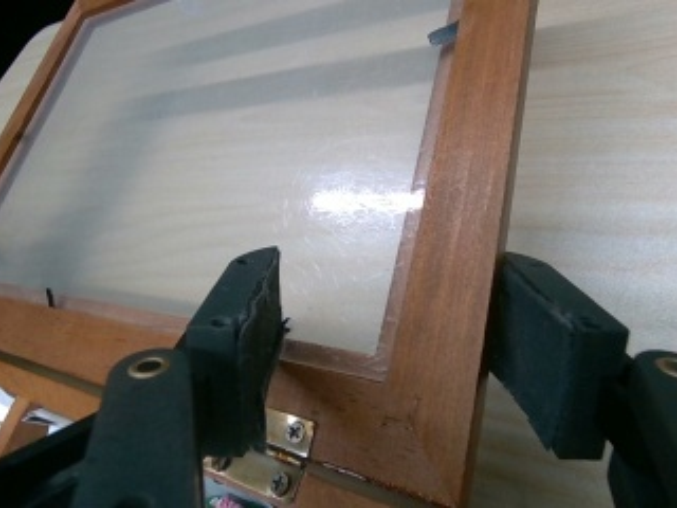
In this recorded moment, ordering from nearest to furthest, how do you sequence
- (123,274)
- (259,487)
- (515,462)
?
(259,487), (515,462), (123,274)

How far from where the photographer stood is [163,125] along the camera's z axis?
27.5cm

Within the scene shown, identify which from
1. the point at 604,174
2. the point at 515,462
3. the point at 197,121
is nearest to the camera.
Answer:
the point at 515,462

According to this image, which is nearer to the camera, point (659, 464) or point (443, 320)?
point (659, 464)

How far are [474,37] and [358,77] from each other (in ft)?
0.296

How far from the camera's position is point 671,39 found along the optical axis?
153 millimetres

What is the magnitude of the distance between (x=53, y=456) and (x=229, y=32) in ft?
0.929

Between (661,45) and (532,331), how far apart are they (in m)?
0.137

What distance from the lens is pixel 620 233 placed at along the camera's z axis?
0.434 feet

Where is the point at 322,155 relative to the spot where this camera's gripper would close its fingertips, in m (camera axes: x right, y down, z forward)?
(-0.017, -0.051, 0.085)

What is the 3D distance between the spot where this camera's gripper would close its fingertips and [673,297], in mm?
78

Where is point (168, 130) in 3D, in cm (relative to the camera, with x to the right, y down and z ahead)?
(-10.0, -7.2, 27.0)

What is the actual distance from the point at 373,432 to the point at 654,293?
0.304ft

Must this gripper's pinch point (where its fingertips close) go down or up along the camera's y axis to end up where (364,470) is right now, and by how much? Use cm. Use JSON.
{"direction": "down", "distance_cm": 2.7}

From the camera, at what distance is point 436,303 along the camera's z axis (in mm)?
90

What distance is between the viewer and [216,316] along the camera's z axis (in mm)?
75

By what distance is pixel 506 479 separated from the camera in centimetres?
11.7

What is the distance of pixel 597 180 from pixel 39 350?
0.181 metres

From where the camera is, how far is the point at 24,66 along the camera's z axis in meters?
0.456

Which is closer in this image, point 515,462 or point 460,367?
point 460,367

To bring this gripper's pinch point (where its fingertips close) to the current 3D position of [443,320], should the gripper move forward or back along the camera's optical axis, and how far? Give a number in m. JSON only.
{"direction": "back", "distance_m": 0.025}

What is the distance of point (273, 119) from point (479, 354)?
176 millimetres

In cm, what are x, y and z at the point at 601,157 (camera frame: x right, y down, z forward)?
(8.4, -3.1, 14.5)

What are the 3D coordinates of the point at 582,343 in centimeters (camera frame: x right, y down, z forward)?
(3.6, 1.3, 6.7)

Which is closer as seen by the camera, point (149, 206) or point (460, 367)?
point (460, 367)

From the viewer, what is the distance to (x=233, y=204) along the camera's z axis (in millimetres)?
209

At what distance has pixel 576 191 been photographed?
0.144 metres
